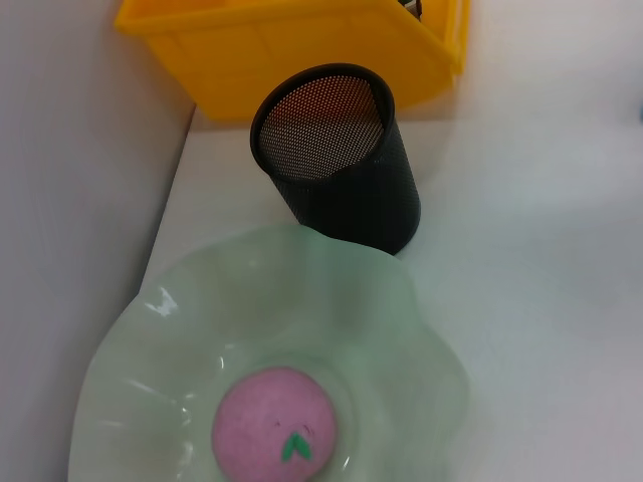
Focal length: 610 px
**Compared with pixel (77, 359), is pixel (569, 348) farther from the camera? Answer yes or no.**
No

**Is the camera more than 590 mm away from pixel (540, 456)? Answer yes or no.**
No

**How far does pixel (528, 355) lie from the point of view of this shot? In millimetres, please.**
Approx. 346 mm

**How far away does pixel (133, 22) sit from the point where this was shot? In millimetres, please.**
Approx. 404 mm

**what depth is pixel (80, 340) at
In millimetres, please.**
Approx. 408 mm

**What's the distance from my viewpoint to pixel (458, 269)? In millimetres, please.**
Approx. 384 mm

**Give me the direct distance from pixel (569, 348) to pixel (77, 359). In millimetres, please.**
Approx. 304 mm

